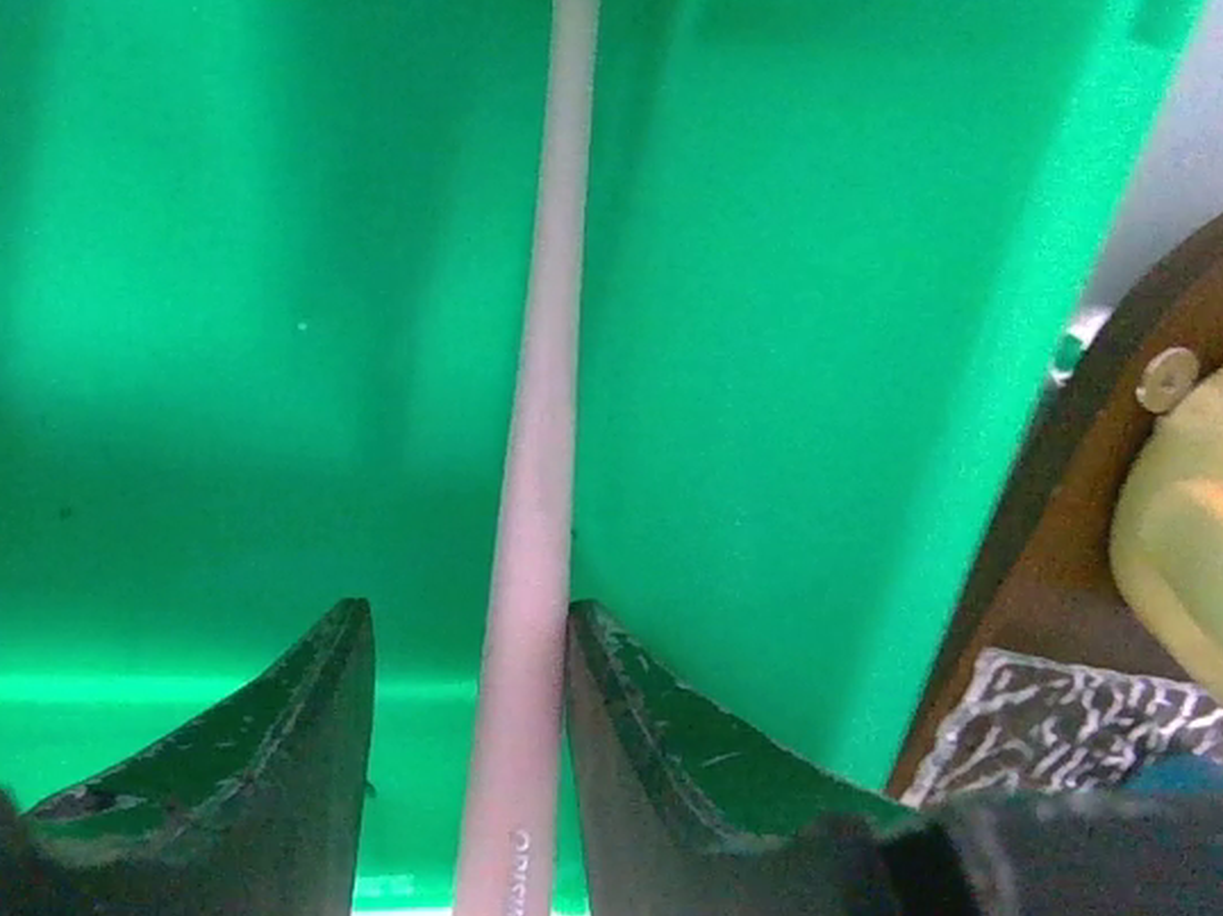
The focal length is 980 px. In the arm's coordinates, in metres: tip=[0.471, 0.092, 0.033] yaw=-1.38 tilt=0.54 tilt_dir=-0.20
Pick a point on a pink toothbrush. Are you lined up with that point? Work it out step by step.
Pink toothbrush: pixel (505, 867)
Spot straight below the gripper: (465, 614)
Error right in the image ≈ -0.002 m
Error up in the image ≈ -0.024 m
Image right, in the arm's axes = (cos(yaw), sin(yaw)) = (cos(-1.38), sin(-1.38)) = (0.190, -0.982)
Image up, in the arm's axes = (-sin(yaw), cos(yaw)) = (0.982, 0.190)
Move = error right · image right + error up · image up = -0.002 · (0.190, -0.982) + (-0.024) · (0.982, 0.190) = (-0.024, -0.003) m
Target = tip + move = (0.471, 0.092) + (-0.024, -0.003) = (0.447, 0.089) m
Length of the move = √((-0.024)² + (-0.003)²) = 0.024 m
Lined up (within 0.02 m)? 0.024 ≥ 0.02, so no
